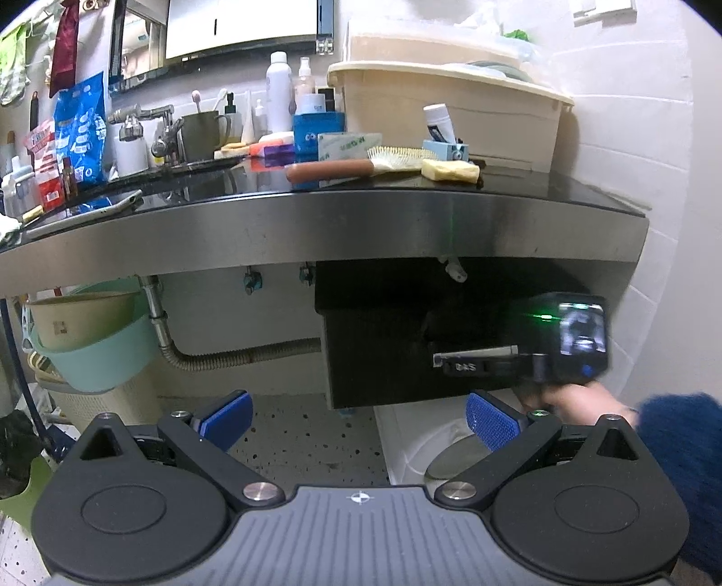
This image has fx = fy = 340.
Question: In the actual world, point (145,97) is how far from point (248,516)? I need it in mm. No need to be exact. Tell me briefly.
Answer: Straight-line distance, point (145,97) to point (248,516): 1072 mm.

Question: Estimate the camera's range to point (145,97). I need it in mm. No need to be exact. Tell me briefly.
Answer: Point (145,97) appears at a camera distance of 670 mm.

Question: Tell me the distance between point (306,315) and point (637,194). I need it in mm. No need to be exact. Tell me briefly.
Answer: The actual distance between point (306,315) and point (637,194) is close to 844 mm.

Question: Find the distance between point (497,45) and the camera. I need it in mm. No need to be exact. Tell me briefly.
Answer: From where the picture was taken, point (497,45) is about 537 mm away.

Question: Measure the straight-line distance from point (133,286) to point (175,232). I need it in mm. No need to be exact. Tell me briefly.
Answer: The direct distance between point (133,286) and point (175,232) works out to 491 mm.

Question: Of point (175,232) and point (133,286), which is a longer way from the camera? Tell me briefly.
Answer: Out of point (175,232) and point (133,286), the one further from the camera is point (133,286).

